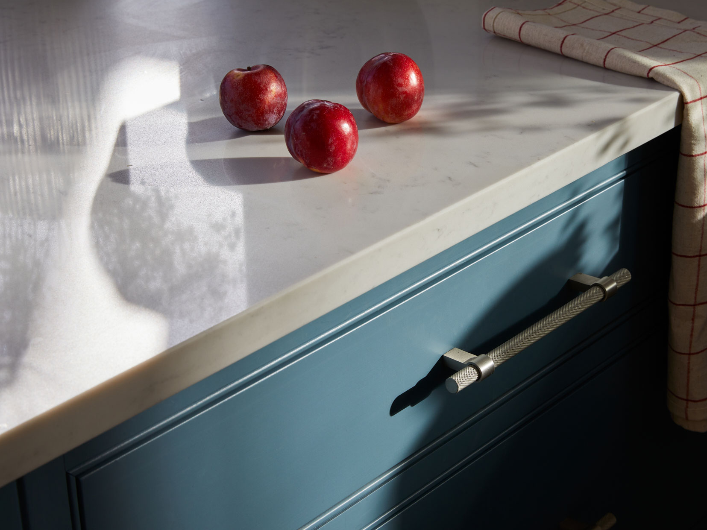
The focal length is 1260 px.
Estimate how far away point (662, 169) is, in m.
1.023
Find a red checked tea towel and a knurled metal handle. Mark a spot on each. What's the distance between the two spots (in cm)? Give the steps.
Red checked tea towel: pixel (704, 171), depth ~ 97.8 cm
Knurled metal handle: pixel (530, 334), depth ~ 89.8 cm
Gap across the image ~ 18.5 cm
Depth gap = 97.8 - 89.8 = 8.0 cm
Straight-line distance = sqrt(gap across the image**2 + depth gap**2) = sqrt(18.5**2 + 8.0**2) = 20.2 cm
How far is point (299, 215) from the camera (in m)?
0.809
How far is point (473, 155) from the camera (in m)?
0.876
